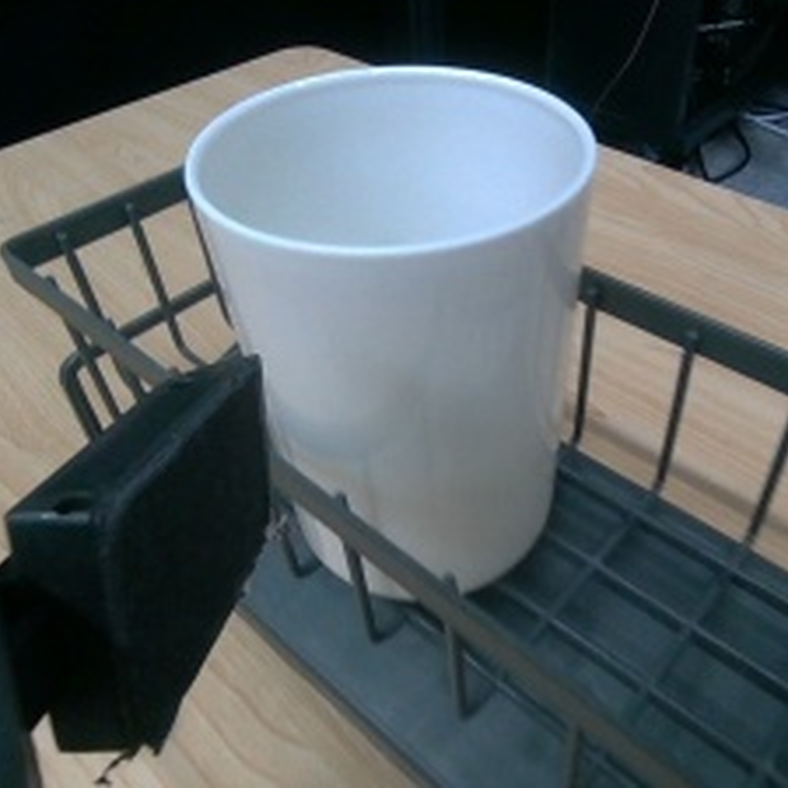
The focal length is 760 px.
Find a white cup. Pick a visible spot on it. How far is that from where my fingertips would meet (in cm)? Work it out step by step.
Where the fingertips would meet: at (552, 411), depth ≈ 11.2 cm
White cup: at (386, 183), depth ≈ 17.5 cm
Ahead = object depth − fingertip depth = 17.5 − 11.2 = 6.3 cm
Right of the fingertips ≈ -3.3 cm
Down from the fingertips ≈ -4.9 cm
Straight-line distance = √(ahead² + right² + down²) = √(6.3² + (-3.3)² + (-4.9)²) = 8.6 cm
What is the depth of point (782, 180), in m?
1.65
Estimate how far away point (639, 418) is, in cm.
28.9
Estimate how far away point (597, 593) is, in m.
0.20
